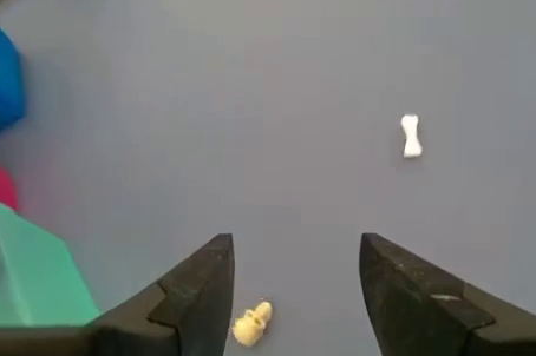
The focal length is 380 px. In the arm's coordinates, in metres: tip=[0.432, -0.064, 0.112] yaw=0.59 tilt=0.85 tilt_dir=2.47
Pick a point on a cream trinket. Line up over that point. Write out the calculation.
Cream trinket: at (253, 324)
Going straight down, the gripper lands at: (346, 309)
Offset right in the image ≈ -0.048 m
Offset up in the image ≈ -0.007 m
Image right, in the arm's axes = (cos(yaw), sin(yaw)) = (cos(0.59), sin(0.59)) = (0.831, 0.556)
Image up, in the arm's axes = (-sin(yaw), cos(yaw)) = (-0.556, 0.831)
Move = offset right · image right + offset up · image up = -0.048 · (0.831, 0.556) + (-0.007) · (-0.556, 0.831) = (-0.036, -0.033) m
New position = tip + move = (0.432, -0.064) + (-0.036, -0.033) = (0.396, -0.097) m
Distance to move = √((-0.036)² + (-0.033)²) = 0.049 m
Already lined up (within 0.02 m)? 0.049 ≥ 0.02, so no
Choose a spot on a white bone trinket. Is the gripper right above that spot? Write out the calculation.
White bone trinket: at (412, 137)
Going straight down, the gripper lands at: (346, 309)
Offset right in the image ≈ 0.047 m
Offset up in the image ≈ 0.093 m
Image right, in the arm's axes = (cos(yaw), sin(yaw)) = (cos(0.59), sin(0.59)) = (0.831, 0.556)
Image up, in the arm's axes = (-sin(yaw), cos(yaw)) = (-0.556, 0.831)
Move = offset right · image right + offset up · image up = 0.047 · (0.831, 0.556) + 0.093 · (-0.556, 0.831) = (-0.013, 0.103) m
New position = tip + move = (0.432, -0.064) + (-0.013, 0.103) = (0.419, 0.039) m
Distance to move = √((-0.013)² + 0.103²) = 0.104 m
Lined up (within 0.02 m)? 0.104 ≥ 0.02, so no
